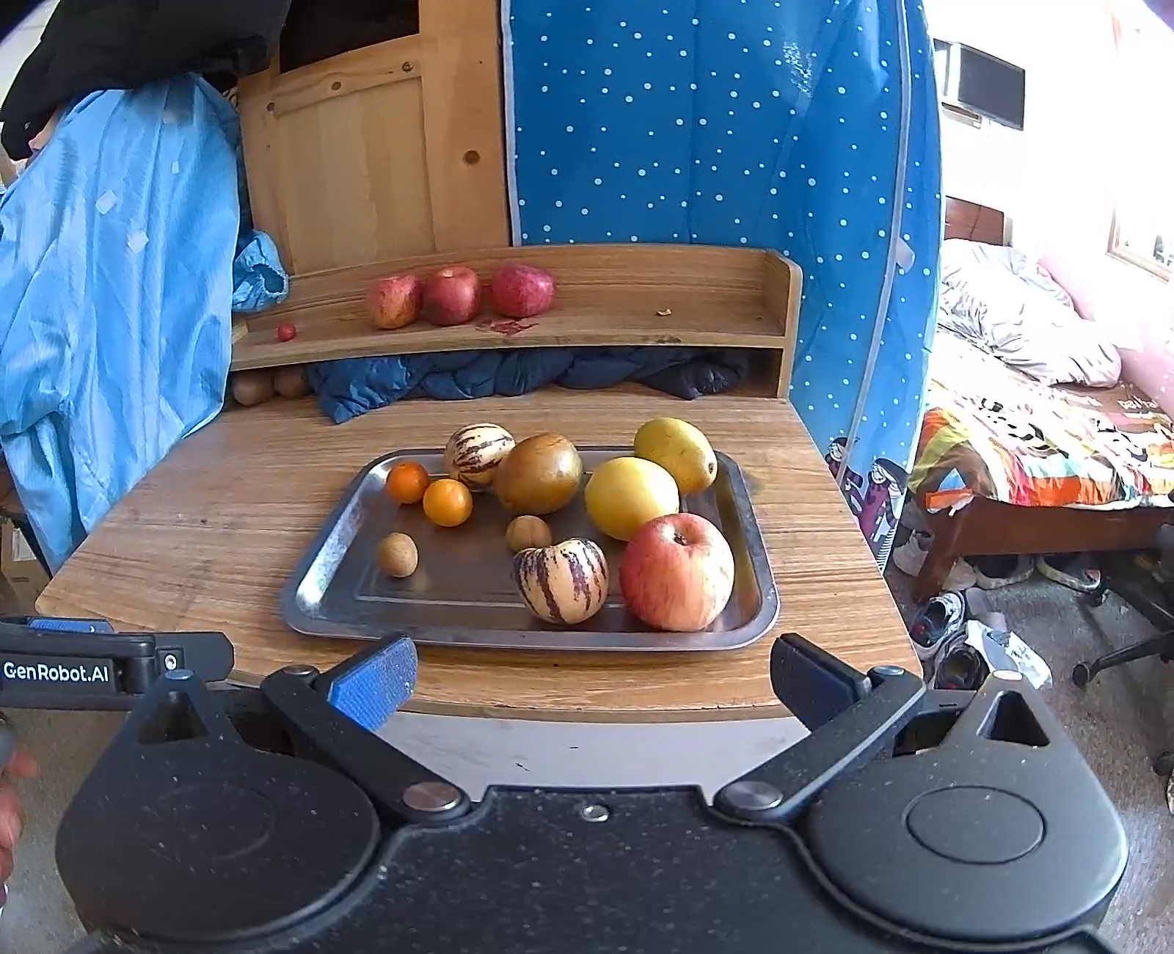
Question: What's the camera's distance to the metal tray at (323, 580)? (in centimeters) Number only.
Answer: 33.6

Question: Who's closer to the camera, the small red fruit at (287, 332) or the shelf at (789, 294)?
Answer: shelf

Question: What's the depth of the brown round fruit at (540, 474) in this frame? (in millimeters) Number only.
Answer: 366

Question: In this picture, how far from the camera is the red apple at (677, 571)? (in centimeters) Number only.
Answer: 27.0

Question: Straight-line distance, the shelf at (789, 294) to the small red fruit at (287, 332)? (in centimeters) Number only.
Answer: 56.5

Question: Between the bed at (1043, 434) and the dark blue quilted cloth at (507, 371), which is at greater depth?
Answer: bed

